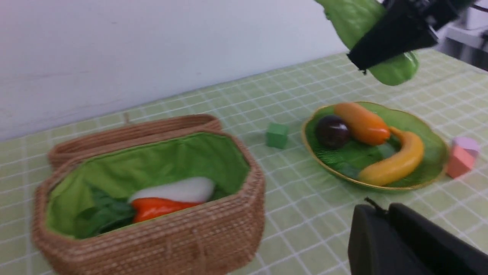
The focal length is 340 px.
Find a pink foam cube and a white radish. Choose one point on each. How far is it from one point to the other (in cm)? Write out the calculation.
Pink foam cube: pixel (461, 160), depth: about 54.3 cm
White radish: pixel (192, 190), depth: about 48.0 cm
Gap across the image: about 41.5 cm
Depth gap = 54.3 - 48.0 = 6.3 cm
Straight-line distance = sqrt(gap across the image^2 + depth gap^2) = sqrt(41.5^2 + 6.3^2) = 42.0 cm
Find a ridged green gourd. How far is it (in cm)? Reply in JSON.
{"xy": [353, 15], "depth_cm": 32.8}
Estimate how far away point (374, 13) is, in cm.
32.4
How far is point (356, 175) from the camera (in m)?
0.561
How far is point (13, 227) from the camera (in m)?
0.502
